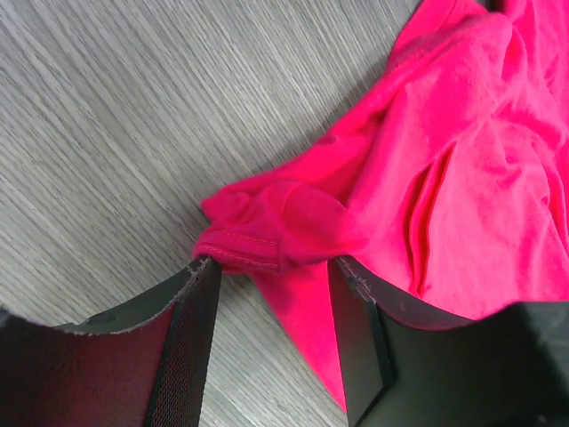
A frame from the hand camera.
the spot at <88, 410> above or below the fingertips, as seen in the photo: below
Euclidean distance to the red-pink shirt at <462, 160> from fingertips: 0.140 m
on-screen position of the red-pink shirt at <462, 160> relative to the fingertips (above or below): above
